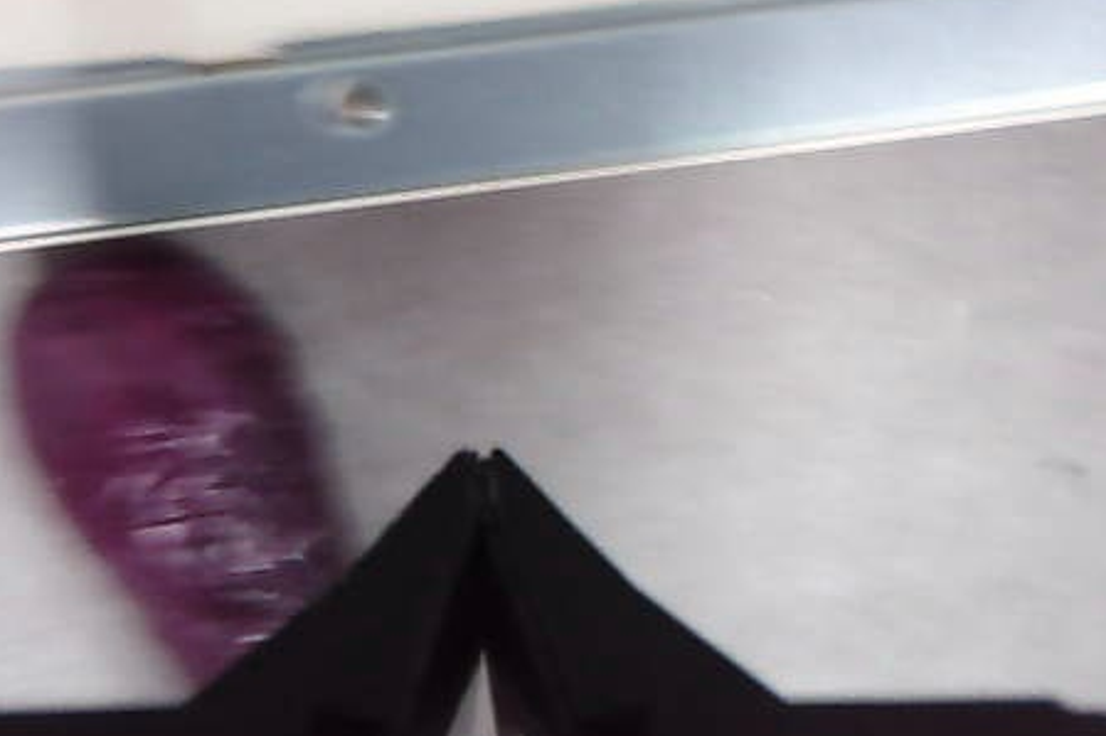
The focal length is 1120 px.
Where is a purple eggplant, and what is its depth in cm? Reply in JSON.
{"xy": [173, 444], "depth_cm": 17.7}
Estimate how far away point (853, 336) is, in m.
0.229
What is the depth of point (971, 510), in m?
0.248
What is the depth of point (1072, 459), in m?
0.247
